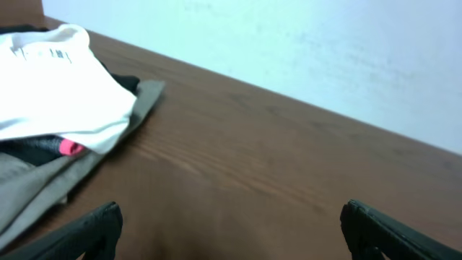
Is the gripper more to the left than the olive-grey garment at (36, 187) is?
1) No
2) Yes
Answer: 1)
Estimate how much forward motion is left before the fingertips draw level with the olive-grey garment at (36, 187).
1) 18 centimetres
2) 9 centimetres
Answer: 2)
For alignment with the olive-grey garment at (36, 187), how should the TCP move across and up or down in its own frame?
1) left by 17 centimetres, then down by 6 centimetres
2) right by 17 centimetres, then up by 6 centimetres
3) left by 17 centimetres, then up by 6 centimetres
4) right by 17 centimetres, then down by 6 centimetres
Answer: 1)
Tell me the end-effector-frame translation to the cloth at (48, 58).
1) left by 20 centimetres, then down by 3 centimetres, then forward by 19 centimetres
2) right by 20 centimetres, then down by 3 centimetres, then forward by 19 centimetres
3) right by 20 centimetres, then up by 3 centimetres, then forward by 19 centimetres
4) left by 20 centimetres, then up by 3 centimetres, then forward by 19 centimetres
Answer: 4)
